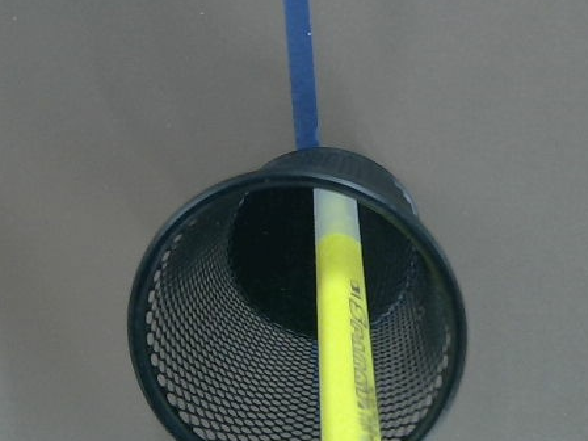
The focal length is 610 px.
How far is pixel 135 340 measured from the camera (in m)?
0.178

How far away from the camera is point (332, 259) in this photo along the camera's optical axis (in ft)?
0.631

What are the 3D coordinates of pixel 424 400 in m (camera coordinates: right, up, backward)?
(0.040, -0.055, -0.189)

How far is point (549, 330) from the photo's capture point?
258 mm

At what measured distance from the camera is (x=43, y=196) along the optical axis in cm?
27.1

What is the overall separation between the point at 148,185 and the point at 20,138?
6.0 centimetres

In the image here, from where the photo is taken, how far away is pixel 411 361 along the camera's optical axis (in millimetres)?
212

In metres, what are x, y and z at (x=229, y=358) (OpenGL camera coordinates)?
(-0.023, -0.049, -0.221)

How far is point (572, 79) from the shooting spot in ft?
0.770

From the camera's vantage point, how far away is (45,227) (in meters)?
0.274

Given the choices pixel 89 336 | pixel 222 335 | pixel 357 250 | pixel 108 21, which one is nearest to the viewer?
pixel 357 250

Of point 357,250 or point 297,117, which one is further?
point 297,117

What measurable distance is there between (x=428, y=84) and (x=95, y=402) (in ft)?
0.681

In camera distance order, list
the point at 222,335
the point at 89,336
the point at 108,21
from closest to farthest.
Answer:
the point at 222,335 < the point at 108,21 < the point at 89,336

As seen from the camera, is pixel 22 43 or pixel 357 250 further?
pixel 22 43

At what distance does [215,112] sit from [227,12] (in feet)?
0.134

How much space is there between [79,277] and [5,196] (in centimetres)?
4.8

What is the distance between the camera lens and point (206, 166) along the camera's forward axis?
260mm

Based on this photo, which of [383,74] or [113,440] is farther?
[113,440]

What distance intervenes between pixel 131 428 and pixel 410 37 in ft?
0.707

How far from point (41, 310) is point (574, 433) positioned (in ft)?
0.797

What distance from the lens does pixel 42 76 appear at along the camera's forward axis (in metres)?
0.259

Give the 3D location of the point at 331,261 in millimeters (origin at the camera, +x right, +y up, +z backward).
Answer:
(12, -13, -192)
